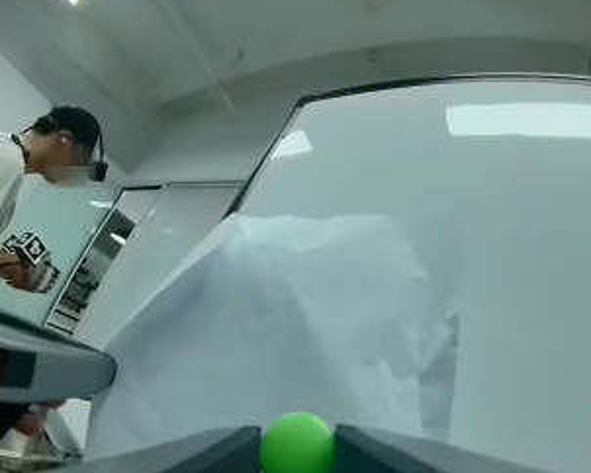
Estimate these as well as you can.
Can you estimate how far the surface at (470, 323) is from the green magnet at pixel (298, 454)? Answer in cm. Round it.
15 centimetres
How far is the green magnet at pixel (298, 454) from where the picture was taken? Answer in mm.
96 millimetres
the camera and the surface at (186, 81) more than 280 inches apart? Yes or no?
no
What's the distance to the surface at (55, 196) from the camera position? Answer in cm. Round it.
258 centimetres
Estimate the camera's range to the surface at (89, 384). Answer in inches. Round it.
5 inches
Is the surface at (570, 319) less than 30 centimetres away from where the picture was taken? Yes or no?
yes
